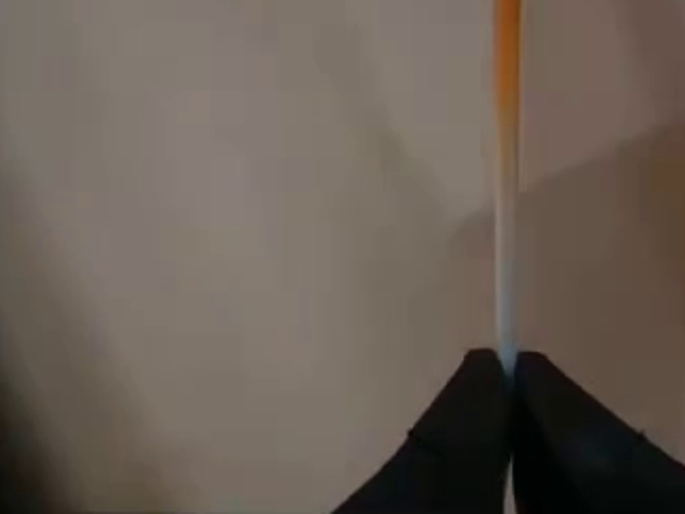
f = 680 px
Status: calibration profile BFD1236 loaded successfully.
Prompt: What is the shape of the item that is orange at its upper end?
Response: It is long, thin and straight.

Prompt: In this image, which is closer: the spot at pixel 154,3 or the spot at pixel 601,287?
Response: The spot at pixel 601,287

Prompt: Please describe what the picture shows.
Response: The picture shows two dark gripper fingers closed around a thin rod-like object that is orange at the top and whitish below, against a blurry, dimly lit beige-grey background.

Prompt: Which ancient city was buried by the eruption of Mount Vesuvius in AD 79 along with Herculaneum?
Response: Pompeii

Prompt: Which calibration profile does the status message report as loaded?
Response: BFD1236

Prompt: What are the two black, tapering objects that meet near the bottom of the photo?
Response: They are the fingers of a gripper.

